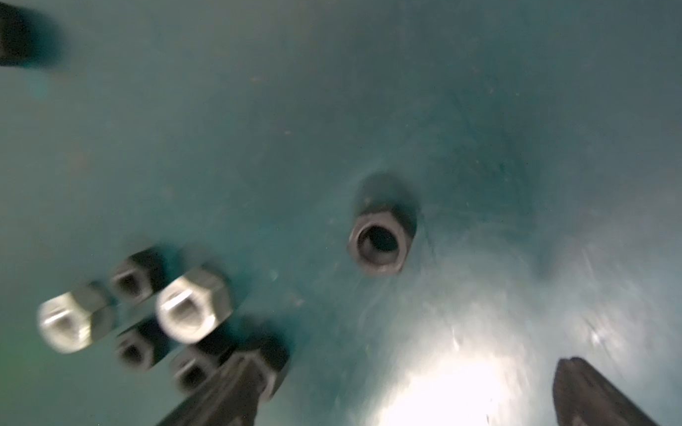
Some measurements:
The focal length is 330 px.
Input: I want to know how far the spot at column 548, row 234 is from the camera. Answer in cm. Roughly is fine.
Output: 10 cm
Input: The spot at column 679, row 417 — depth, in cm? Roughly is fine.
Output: 10 cm
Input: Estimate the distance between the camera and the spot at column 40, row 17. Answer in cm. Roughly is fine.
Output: 15 cm
